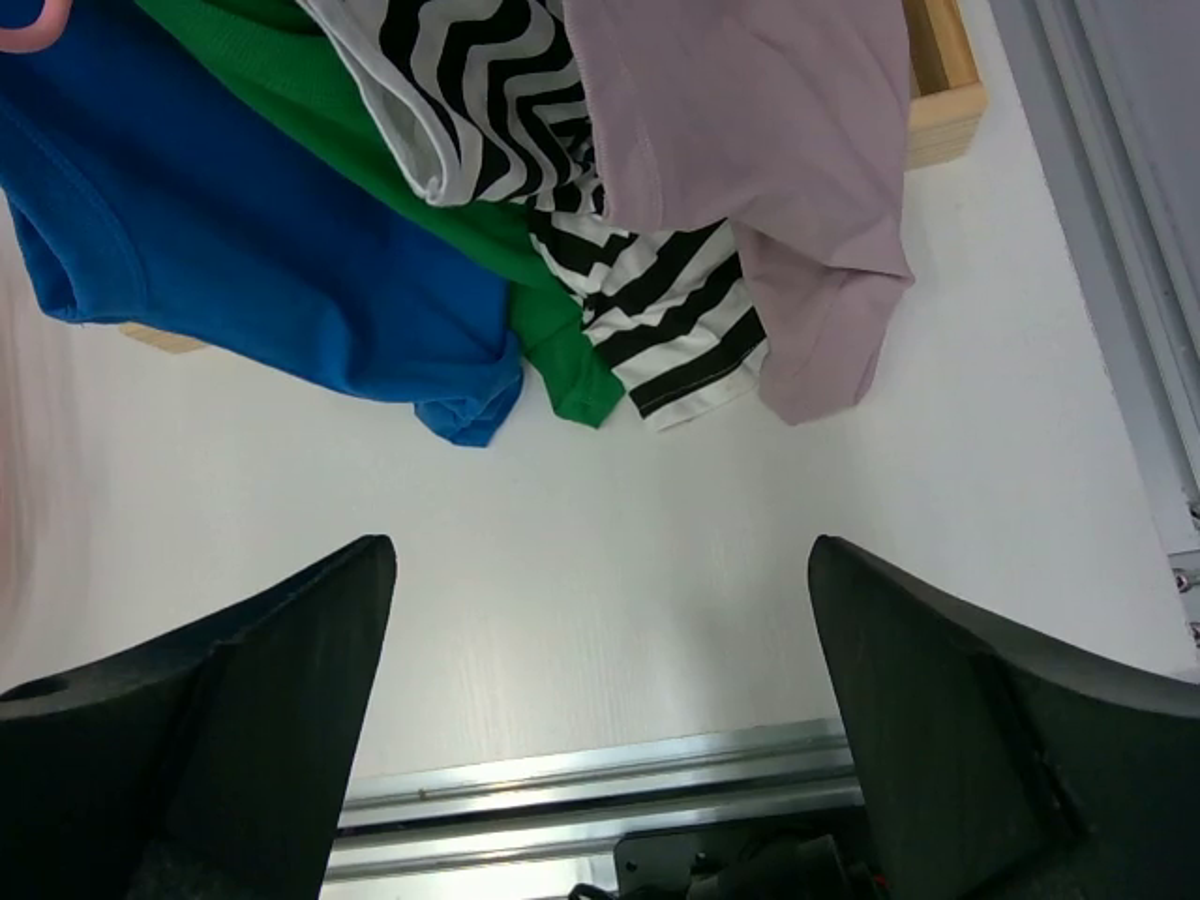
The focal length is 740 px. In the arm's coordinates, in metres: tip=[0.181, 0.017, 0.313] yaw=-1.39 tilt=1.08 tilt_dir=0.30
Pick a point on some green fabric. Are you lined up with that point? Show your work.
Green fabric: pixel (265, 47)
Going straight down, the gripper lands at: (715, 585)
Gap right in the picture ≈ -0.117 m
Gap up in the picture ≈ 0.167 m
Picture right, in the arm's axes = (cos(yaw), sin(yaw)) = (cos(-1.39), sin(-1.39)) = (0.180, -0.984)
Picture up, in the arm's axes = (-sin(yaw), cos(yaw)) = (0.984, 0.180)
Move = gap right × picture right + gap up × picture up = -0.117 × (0.180, -0.984) + 0.167 × (0.984, 0.180) = (0.143, 0.145) m
Goal = tip + move = (0.181, 0.017) + (0.143, 0.145) = (0.324, 0.162) m
Distance to move = √(0.143² + 0.145²) = 0.204 m
Lined up (within 0.02 m)? 0.204 ≥ 0.02, so no
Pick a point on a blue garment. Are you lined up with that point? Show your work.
Blue garment: pixel (169, 214)
Going straight down, the gripper lands at: (715, 585)
Gap right in the picture ≈ -0.185 m
Gap up in the picture ≈ 0.138 m
Picture right, in the arm's axes = (cos(yaw), sin(yaw)) = (cos(-1.39), sin(-1.39)) = (0.180, -0.984)
Picture up, in the arm's axes = (-sin(yaw), cos(yaw)) = (0.984, 0.180)
Move = gap right × picture right + gap up × picture up = -0.185 × (0.180, -0.984) + 0.138 × (0.984, 0.180) = (0.102, 0.207) m
Goal = tip + move = (0.181, 0.017) + (0.102, 0.207) = (0.283, 0.224) m
Distance to move = √(0.102² + 0.207²) = 0.231 m
Lined up (within 0.02 m)? 0.231 ≥ 0.02, so no
